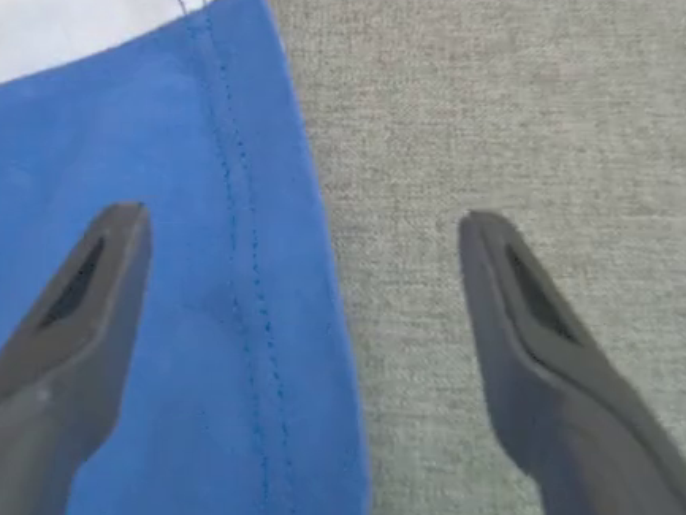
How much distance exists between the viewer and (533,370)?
84mm

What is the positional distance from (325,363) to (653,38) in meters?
0.098

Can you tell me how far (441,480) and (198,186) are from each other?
0.065 meters

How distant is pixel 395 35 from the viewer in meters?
0.169

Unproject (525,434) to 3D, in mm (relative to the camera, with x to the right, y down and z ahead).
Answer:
(19, 18, 87)

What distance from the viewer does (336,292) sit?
137mm

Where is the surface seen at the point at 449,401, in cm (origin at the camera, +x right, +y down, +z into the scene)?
(1.7, 2.4, 13.6)

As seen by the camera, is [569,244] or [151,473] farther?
[569,244]

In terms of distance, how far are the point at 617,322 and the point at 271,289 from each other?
0.059 meters

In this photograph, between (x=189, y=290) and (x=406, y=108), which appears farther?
(x=406, y=108)

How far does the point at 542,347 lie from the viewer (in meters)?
0.086

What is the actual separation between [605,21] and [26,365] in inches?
5.48

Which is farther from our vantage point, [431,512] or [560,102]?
[560,102]

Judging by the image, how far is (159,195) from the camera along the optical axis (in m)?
0.142

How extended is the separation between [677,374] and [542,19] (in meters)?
0.078

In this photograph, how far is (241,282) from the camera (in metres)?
0.137

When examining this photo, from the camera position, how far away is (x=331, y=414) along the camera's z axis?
0.422 ft

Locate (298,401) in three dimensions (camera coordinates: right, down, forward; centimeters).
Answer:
(-0.7, 2.3, 13.0)

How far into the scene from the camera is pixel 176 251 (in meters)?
0.139

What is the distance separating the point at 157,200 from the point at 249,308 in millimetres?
27

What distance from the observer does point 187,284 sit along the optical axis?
0.137 meters
